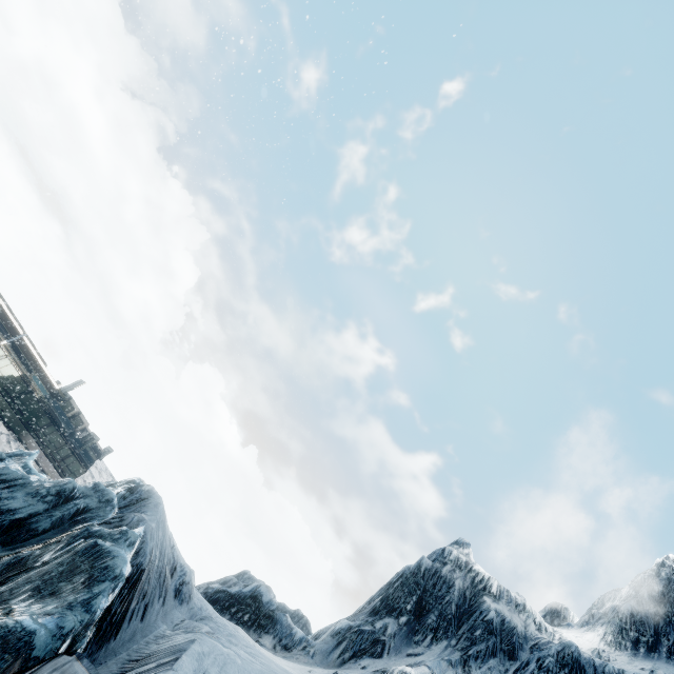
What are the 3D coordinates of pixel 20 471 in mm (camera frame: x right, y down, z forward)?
(-6863, 2912, 7309)

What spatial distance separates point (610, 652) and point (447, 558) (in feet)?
29.3

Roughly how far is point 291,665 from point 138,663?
10.5 meters

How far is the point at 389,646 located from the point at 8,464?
18216 mm

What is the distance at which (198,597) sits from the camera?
11.6 meters

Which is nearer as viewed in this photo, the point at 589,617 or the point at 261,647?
the point at 261,647

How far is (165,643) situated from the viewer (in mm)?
7637

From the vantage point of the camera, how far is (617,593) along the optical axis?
26125mm

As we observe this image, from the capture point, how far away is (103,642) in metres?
6.55

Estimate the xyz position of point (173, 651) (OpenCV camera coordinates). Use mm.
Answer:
(-3329, 6391, 6852)

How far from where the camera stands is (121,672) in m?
6.31

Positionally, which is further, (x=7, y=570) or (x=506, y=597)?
(x=506, y=597)

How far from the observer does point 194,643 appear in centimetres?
725

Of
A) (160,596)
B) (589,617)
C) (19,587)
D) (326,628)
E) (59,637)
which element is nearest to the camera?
(59,637)

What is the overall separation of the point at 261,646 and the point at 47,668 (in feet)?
51.6

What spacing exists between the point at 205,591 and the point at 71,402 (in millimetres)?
27687

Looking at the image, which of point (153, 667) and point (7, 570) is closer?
point (7, 570)

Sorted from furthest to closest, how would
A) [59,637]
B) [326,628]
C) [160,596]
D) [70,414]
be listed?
[70,414] > [326,628] > [160,596] > [59,637]

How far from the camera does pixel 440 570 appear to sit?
70.7 ft

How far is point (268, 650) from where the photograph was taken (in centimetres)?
1553

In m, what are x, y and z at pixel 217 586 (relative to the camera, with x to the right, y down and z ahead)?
(-6.11, 12.74, 17.23)

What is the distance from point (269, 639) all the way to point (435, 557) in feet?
39.0

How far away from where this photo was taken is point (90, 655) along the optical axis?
6.23 meters
